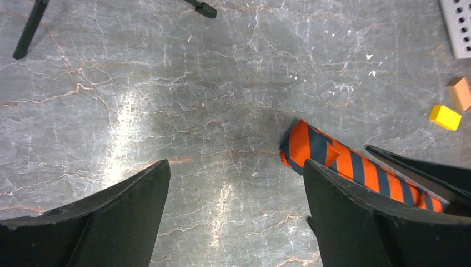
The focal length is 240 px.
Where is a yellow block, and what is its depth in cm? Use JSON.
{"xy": [444, 116], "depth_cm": 37.0}
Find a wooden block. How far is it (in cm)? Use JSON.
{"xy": [458, 87], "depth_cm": 37.0}
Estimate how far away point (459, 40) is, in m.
0.354
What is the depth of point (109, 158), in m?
0.251
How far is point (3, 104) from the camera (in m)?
0.219
